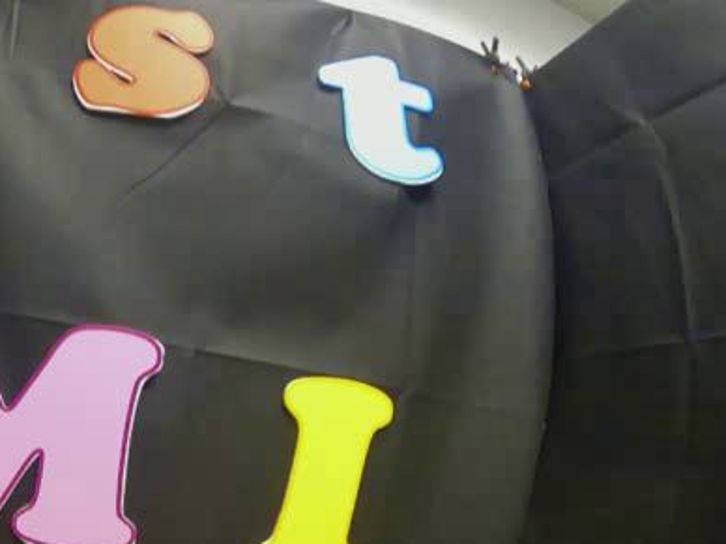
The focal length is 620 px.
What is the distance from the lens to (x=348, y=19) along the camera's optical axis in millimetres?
1115

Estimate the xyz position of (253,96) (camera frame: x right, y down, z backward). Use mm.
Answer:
(-144, -312, -906)

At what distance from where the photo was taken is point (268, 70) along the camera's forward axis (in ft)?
3.11

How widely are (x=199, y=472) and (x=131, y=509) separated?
9.7 centimetres

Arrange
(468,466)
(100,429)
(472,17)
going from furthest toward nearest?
(472,17), (468,466), (100,429)

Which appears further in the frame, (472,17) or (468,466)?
(472,17)

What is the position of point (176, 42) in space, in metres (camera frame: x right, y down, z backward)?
(-0.251, -0.430, -0.887)

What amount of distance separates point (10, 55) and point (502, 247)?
2.784 feet

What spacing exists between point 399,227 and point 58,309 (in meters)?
0.53

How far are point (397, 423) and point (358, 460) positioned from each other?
3.31 inches

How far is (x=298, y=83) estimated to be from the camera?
965mm

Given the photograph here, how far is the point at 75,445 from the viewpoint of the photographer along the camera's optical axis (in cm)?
59.6

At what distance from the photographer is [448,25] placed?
1.29m

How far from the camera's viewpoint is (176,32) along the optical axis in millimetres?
896

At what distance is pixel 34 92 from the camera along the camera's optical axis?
2.415 feet

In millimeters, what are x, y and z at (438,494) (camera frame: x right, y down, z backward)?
(131, 339, -812)

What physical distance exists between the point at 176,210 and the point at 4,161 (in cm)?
24.1

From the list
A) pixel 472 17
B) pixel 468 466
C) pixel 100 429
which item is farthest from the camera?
pixel 472 17

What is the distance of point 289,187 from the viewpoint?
0.86 m

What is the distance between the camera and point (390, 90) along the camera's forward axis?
1057mm

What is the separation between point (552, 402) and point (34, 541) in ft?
2.65

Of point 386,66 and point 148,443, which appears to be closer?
point 148,443

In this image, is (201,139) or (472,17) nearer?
(201,139)
